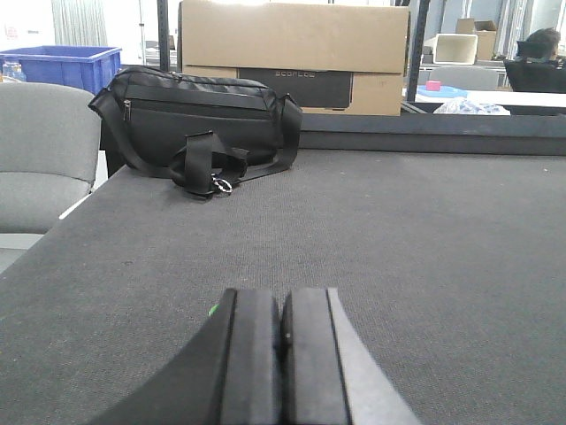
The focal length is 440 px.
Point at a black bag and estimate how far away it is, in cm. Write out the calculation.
Position in the image: (199, 119)
Edge pixels: (101, 121), (298, 147)
Apparent size = sqrt((298 - 101)^2 + (147 - 121)^2) = 199 px
Physical size ≈ 33.1 cm
Distance from the camera = focal length * physical size / apparent size = 440 * 33.1 / 199 = 73.2 cm
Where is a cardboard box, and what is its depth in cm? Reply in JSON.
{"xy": [292, 40], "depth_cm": 86.1}
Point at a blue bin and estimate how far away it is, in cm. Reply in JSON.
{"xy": [62, 65], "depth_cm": 130.4}
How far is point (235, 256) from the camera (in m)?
0.472
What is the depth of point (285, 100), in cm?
77.8
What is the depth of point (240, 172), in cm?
68.2
